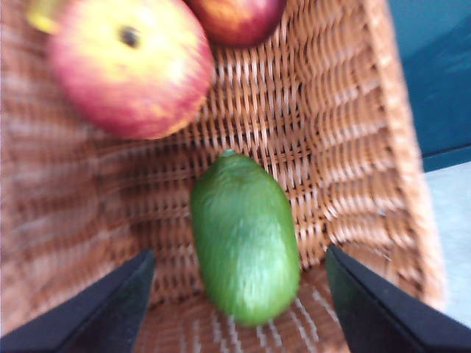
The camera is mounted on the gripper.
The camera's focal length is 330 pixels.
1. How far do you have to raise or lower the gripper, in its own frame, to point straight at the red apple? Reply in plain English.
Target offset 2.6 inches up.
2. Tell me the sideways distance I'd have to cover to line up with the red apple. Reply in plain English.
1.8 inches to the left to line up with the red apple.
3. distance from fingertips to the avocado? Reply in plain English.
Roughly 1.1 inches.
